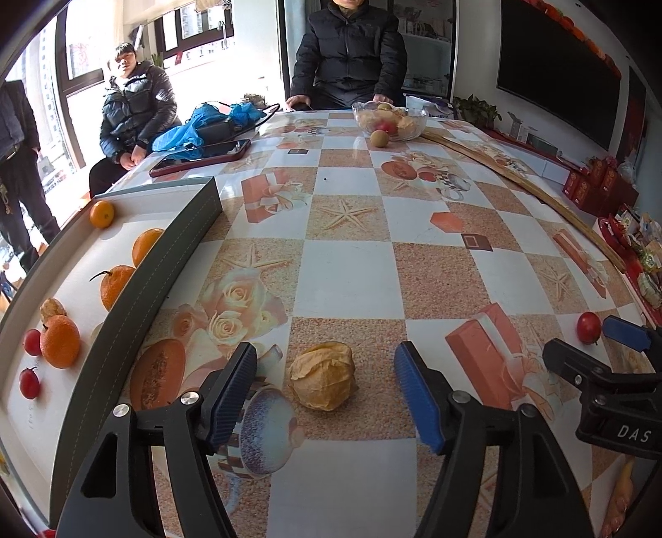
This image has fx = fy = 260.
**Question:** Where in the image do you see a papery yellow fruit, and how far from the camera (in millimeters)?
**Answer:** (323,381), 98 mm

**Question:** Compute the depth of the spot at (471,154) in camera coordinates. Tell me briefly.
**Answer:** That's 308 mm.

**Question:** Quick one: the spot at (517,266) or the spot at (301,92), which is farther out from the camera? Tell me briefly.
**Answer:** Looks like the spot at (301,92).

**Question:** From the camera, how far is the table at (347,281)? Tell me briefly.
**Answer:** Around 156 mm.

